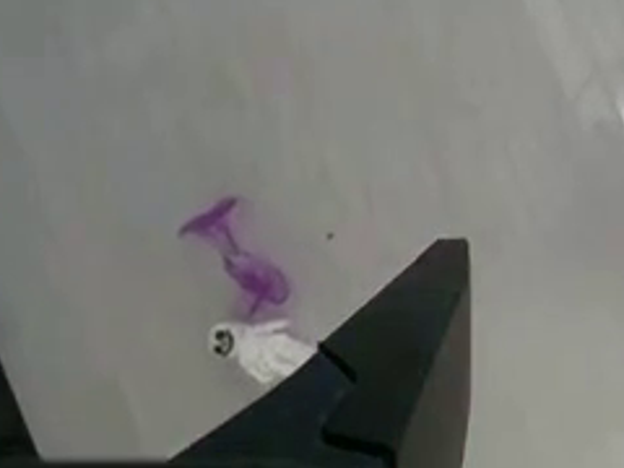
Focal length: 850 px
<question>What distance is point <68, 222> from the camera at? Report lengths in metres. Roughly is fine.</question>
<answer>around 0.33 m</answer>
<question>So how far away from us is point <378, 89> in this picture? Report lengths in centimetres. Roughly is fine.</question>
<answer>around 26 cm</answer>
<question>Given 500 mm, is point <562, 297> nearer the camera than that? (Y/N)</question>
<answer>Y</answer>
